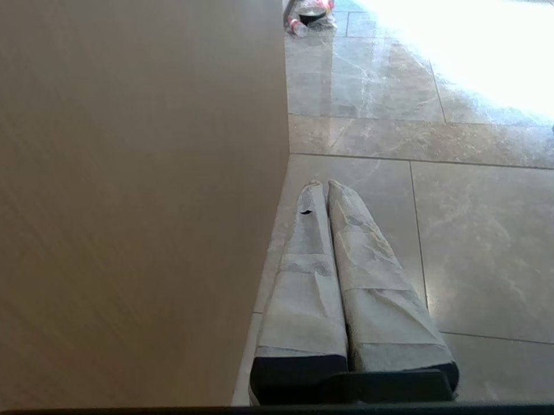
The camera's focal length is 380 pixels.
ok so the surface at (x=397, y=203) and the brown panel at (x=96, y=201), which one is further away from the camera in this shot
The surface at (x=397, y=203)
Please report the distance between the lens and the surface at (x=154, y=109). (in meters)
0.358 meters
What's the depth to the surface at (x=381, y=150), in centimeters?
129.7 centimeters
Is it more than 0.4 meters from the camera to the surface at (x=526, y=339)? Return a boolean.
True
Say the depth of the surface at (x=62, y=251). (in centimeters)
25.0 centimeters
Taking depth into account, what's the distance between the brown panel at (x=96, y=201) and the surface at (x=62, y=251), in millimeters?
46 millimeters
